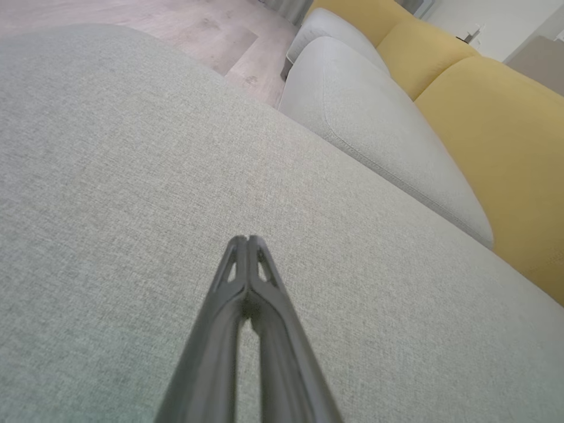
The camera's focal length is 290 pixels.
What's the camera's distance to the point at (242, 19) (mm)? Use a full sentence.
From the look of it, the point at (242, 19) is 2136mm from the camera.

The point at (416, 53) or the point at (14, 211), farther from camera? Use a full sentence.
Out of the point at (416, 53) and the point at (14, 211), the one further from the camera is the point at (416, 53).

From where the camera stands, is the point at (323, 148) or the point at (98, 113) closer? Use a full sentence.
From the camera's viewpoint, the closer of the point at (323, 148) and the point at (98, 113) is the point at (98, 113).

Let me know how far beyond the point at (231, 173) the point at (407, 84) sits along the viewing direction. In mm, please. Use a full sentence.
The difference in camera distance, the point at (407, 84) minus the point at (231, 173), is 1432mm.

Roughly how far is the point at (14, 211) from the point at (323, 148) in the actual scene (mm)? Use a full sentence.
The estimated distance from the point at (323, 148) to the point at (14, 211) is 339mm.

